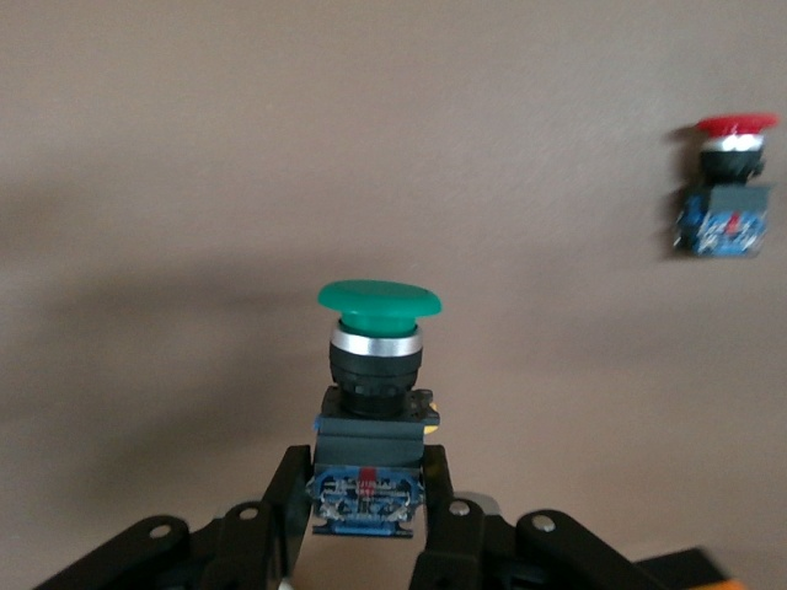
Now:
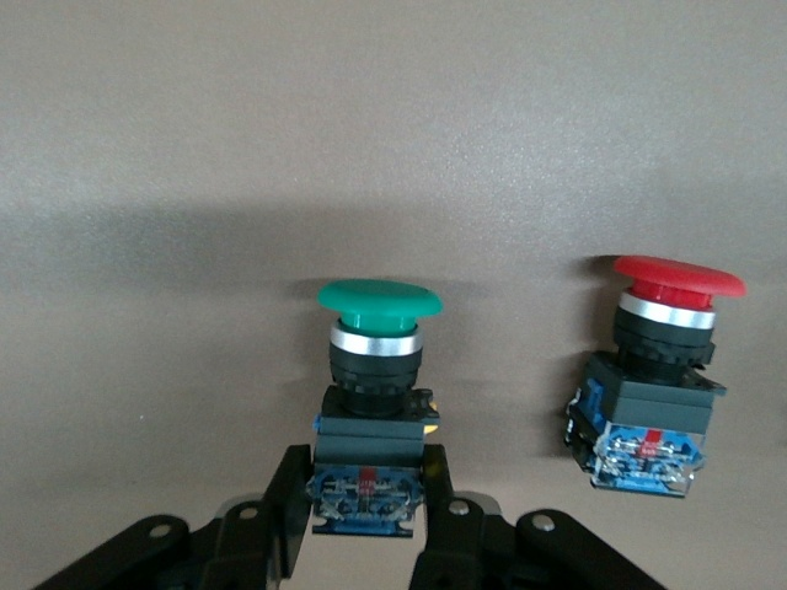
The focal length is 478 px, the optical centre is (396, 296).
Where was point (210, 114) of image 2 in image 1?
[452, 73]
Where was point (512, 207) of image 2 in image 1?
[630, 101]
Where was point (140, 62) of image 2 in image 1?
[411, 49]
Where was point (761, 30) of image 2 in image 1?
out of view
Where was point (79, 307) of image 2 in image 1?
[381, 198]
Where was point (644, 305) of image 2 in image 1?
[721, 138]
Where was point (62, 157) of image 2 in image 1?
[369, 110]
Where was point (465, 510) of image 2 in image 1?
on the gripper
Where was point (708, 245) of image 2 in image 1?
[753, 106]
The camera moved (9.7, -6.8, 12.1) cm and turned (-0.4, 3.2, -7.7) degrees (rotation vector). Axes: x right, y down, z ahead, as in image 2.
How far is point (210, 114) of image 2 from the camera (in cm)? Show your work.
In image 1: (452, 73)
Lens distortion: small
With the camera's turn undone = (452, 73) rotated by (0.4, -3.2, 7.7) degrees = (455, 78)
Shift in x = 455 - 210 = 245 px
Pixels from centre = 455 - 396 = 59 px
Depth = (focal length * move right - pixels from centre * move ahead) / shift = (478 * 9.7 - 59 * 12.1) / 245 = (4636.6 - 713.9) / 245 = 3922.7 / 245 = 16.0 cm
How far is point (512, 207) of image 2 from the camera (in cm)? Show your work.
In image 1: (630, 101)
Lens distortion: small
With the camera's turn undone = (630, 101) rotated by (0.4, -3.2, 7.7) degrees = (622, 133)
Shift in x = 622 - 512 = 110 px
Pixels from centre = 622 - 396 = 226 px
Depth = (focal length * move right - pixels from centre * move ahead) / shift = (478 * 9.7 - 226 * 12.1) / 110 = (4636.6 - 2734.6) / 110 = 1902 / 110 = 17.3 cm
